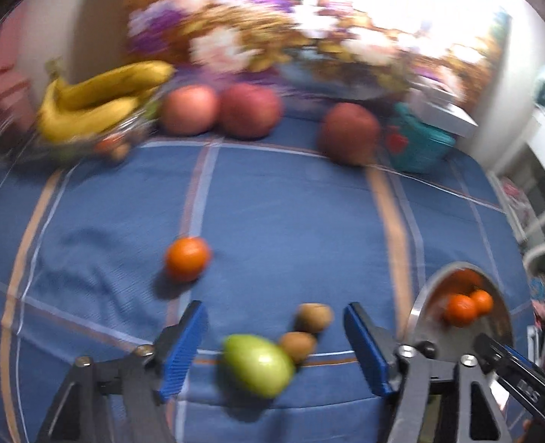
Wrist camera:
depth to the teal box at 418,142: 10.3 inches
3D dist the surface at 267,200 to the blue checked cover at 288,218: 1.1 inches
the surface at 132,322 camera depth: 6.0 inches
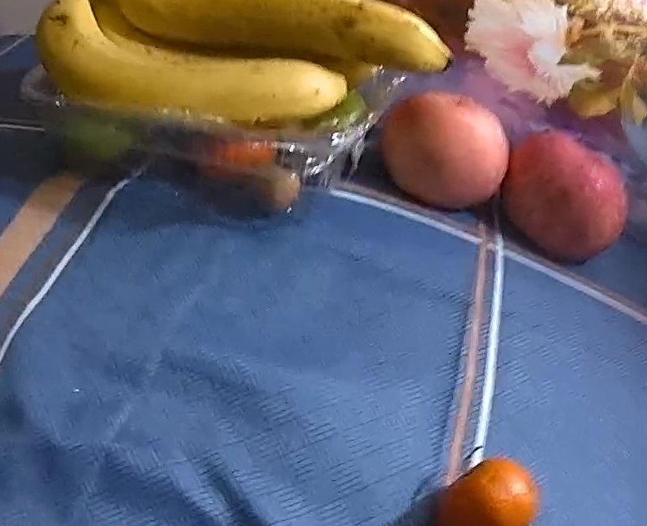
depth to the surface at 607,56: 11.0 inches
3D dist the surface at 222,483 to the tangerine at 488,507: 3.6 inches
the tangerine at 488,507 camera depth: 5.8 inches
